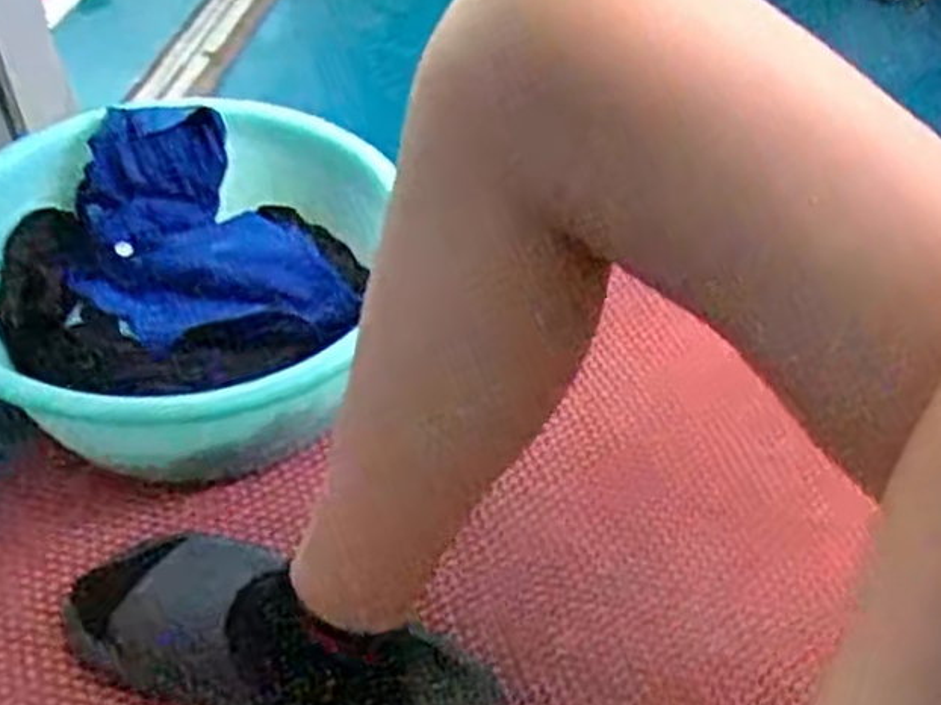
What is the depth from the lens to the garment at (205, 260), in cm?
80.3
